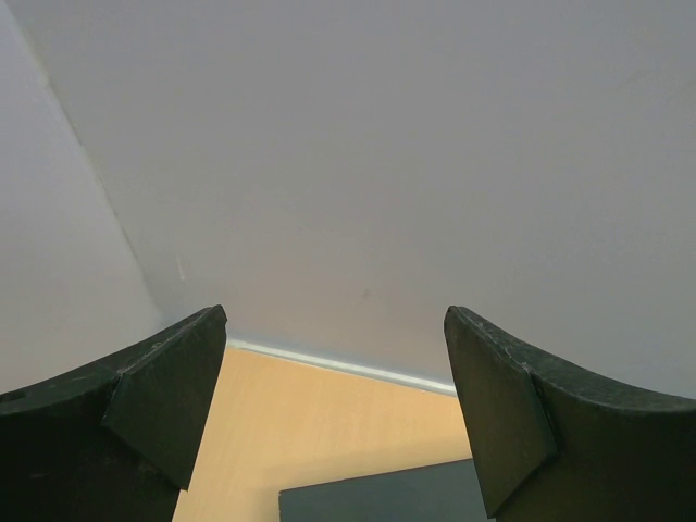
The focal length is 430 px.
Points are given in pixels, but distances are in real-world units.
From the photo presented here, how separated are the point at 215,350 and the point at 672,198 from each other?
0.838 ft

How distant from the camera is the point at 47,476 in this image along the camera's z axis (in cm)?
6.5

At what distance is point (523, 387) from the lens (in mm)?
85

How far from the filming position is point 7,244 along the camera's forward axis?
25.3cm

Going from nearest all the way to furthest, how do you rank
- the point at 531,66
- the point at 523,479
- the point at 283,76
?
the point at 523,479, the point at 531,66, the point at 283,76

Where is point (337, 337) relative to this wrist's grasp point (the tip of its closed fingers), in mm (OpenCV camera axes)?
(-8, 55, 283)

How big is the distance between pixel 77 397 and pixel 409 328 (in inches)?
13.39

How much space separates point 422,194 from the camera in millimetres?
272

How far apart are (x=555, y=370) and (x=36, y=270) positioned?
1.040 feet

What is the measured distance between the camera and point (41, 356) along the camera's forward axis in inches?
11.82

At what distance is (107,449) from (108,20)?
0.763ft

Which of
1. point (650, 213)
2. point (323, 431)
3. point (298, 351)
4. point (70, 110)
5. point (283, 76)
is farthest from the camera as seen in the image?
point (298, 351)

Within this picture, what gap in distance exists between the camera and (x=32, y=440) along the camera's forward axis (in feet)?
0.201

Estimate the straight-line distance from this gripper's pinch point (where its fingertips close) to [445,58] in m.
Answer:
0.139

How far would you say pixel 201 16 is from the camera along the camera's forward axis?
0.212m

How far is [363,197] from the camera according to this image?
284 millimetres

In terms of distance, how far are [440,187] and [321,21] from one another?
116 mm

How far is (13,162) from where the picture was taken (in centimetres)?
24.6

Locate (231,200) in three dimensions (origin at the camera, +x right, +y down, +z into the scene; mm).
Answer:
(-87, -48, 309)

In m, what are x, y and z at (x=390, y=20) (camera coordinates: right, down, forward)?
(0.019, -0.115, 0.197)

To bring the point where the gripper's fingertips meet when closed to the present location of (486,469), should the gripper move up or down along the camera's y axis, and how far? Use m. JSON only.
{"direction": "down", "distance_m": 0.036}

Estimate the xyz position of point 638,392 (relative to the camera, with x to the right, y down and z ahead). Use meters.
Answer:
(0.051, 0.022, 0.074)

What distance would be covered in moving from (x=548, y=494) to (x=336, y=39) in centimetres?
20.7

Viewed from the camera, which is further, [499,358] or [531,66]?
[531,66]

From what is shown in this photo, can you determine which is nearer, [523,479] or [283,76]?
[523,479]

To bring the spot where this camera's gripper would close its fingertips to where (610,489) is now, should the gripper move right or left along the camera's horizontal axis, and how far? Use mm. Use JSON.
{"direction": "right", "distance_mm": 43}

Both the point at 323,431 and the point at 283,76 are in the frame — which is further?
the point at 323,431
